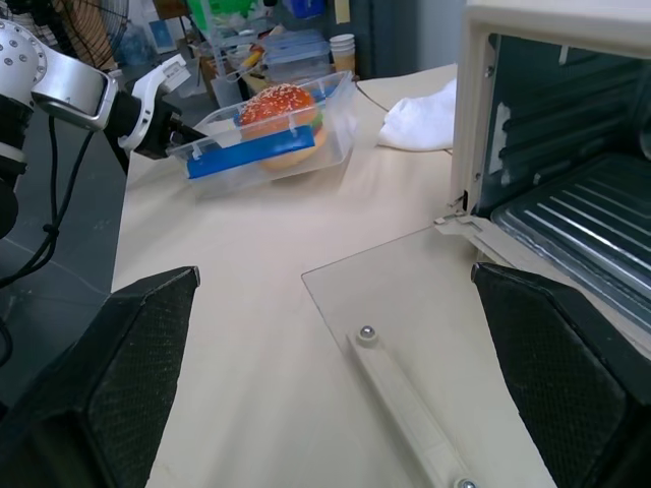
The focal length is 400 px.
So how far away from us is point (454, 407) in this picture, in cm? ~22.5cm
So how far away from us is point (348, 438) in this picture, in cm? ~22.2cm
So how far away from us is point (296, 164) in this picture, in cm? ~42.3cm
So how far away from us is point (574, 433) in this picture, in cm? ~6.5cm
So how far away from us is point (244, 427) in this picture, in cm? ~23.9cm
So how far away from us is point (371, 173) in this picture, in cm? ~45.6cm
